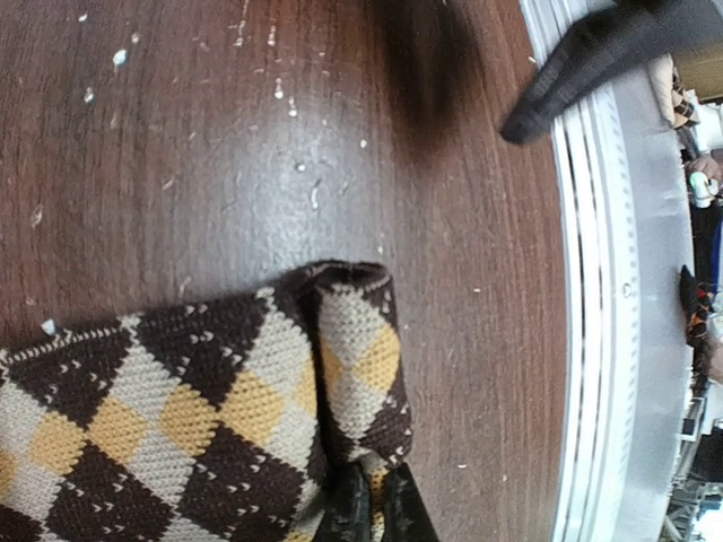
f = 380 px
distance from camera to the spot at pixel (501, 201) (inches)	5.5
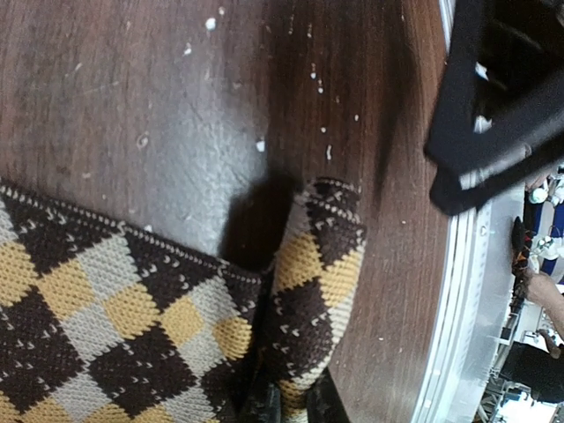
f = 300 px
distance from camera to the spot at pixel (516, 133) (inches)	2.4
